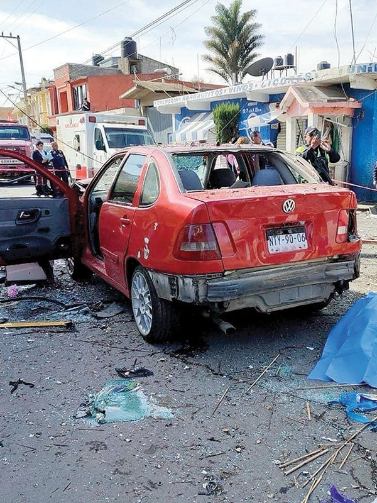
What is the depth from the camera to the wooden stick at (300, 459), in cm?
272.0
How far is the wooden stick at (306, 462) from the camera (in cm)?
271.7
